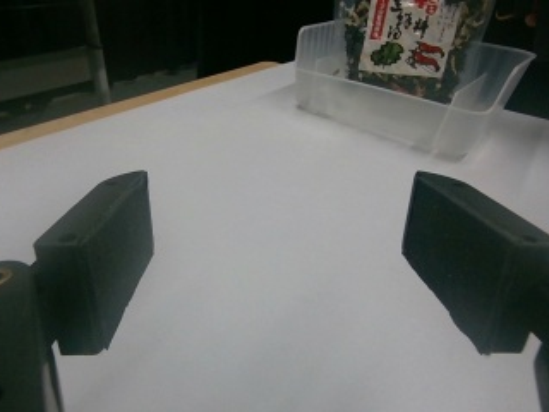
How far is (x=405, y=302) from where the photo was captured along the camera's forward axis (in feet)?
0.758

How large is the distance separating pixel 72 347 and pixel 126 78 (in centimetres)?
253.5

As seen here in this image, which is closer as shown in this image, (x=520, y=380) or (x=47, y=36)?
(x=520, y=380)

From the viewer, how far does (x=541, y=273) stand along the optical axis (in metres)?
0.075

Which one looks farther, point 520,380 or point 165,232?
point 165,232

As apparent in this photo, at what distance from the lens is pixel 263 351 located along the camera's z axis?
0.193 metres

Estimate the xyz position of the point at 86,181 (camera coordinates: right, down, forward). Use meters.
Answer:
(-0.158, -0.021, 0.304)

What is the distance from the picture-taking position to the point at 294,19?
1228mm

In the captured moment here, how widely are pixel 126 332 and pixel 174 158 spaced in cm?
19.2

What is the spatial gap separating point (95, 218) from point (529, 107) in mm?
652

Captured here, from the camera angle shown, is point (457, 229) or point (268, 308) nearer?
point (457, 229)

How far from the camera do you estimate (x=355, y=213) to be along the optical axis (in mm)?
304

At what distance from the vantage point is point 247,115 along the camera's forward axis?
0.449 m

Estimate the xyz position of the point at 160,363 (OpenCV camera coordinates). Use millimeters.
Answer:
(-57, 78, 182)

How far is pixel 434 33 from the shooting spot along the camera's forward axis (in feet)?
1.390

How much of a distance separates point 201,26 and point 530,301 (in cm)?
157.0

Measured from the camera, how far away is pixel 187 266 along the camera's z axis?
0.237 metres
